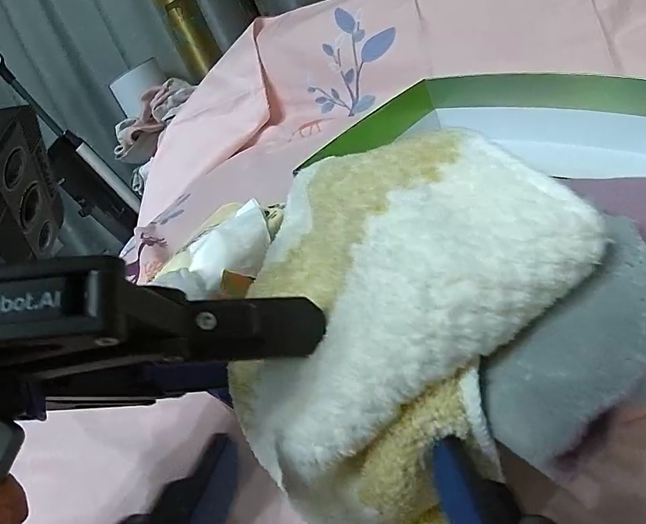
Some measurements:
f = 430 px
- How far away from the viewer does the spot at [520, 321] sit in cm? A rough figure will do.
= 10
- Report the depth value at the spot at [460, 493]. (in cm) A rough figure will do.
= 8
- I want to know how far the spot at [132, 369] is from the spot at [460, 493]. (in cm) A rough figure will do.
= 13
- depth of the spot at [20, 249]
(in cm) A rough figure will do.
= 14
